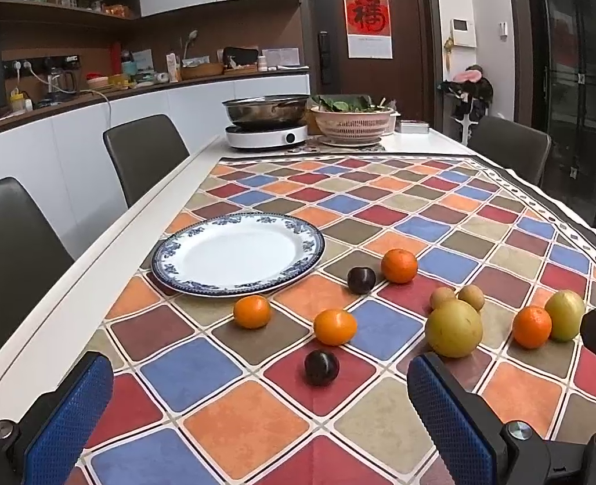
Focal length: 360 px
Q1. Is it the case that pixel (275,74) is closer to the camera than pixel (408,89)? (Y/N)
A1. Y

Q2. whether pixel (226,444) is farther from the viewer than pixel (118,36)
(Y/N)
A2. N

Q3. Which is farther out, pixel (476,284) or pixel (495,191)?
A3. Pixel (495,191)

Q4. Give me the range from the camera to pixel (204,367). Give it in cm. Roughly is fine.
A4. 28 cm

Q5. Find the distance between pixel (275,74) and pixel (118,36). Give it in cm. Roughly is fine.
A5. 117 cm

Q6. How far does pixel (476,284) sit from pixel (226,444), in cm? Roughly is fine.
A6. 31 cm

